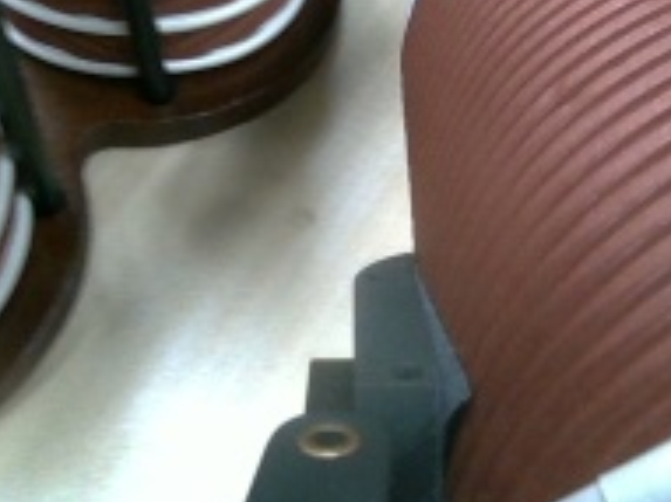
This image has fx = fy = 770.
Prompt: Camera-to-dark wooden holder at [149, 114] range (centimeters)?
Response: About 18.4 cm

Prompt: Looking at this photo, what's the depth of pixel [226, 5] (centimeters)?
Response: About 17.3 cm

Prompt: Please report the distance between the lens and pixel [187, 208]. Answer in centimeters.
Response: About 18.5 cm

Prompt: Tell me the distance between pixel [166, 461] and the dark wooden holder at [149, 114]. Answer in centimeters.
Response: About 8.1 cm

Prompt: depth of pixel [644, 366]
Answer in centimeters.
Response: About 6.5 cm

Prompt: What's the distance from my viewpoint to pixel [166, 461] (centimeters)?
Response: About 15.9 cm

Prompt: Give an estimate of the distance between pixel [187, 208] and pixel [476, 173]. Answer in centimeters.
Response: About 10.7 cm

